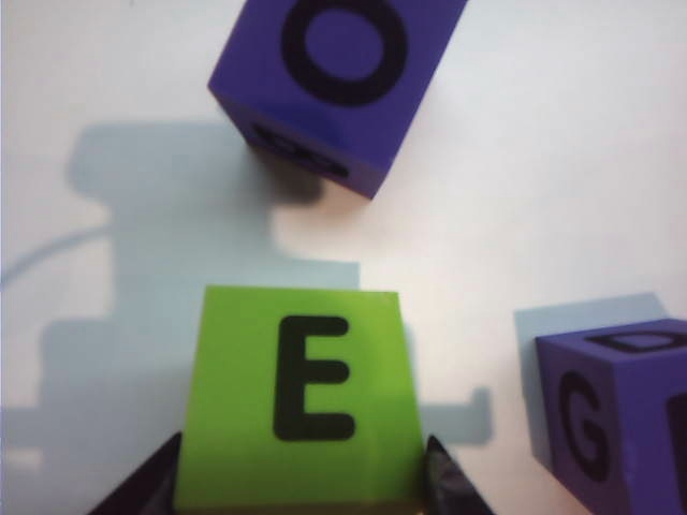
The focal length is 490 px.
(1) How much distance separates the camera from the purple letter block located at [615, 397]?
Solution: 12.6 cm
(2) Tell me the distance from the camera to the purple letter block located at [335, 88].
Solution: 12.3 cm
